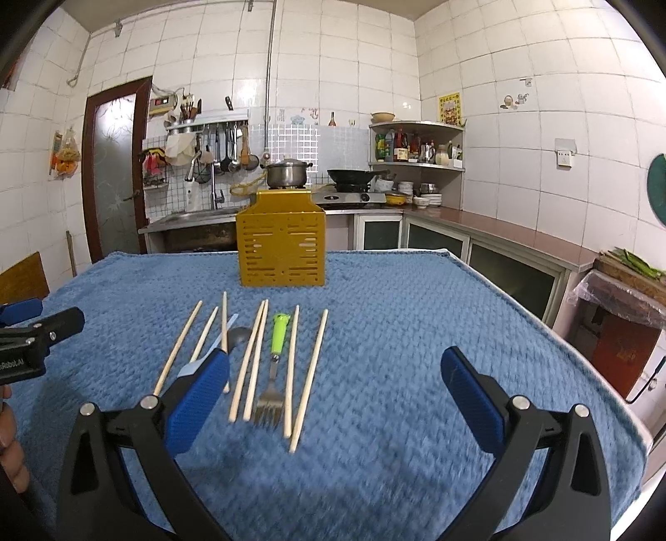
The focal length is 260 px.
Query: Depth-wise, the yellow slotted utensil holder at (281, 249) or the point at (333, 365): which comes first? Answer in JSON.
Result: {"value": "point at (333, 365)"}
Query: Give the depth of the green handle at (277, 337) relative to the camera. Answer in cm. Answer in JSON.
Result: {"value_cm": 29.2}
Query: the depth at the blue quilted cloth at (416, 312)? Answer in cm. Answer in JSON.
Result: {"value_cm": 36.9}
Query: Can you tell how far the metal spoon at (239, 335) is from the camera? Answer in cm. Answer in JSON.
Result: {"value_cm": 30.1}
